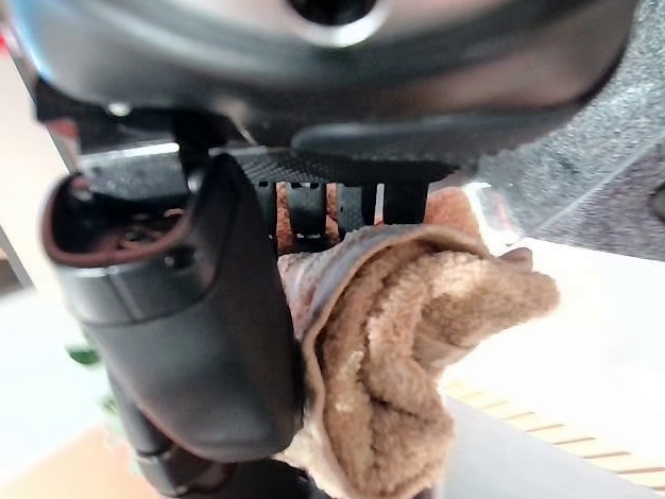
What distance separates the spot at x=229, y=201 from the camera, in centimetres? about 6.2 cm
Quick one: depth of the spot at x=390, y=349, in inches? about 3.0 in
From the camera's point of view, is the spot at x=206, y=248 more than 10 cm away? no
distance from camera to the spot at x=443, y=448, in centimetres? about 7.5 cm
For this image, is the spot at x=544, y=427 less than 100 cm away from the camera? yes
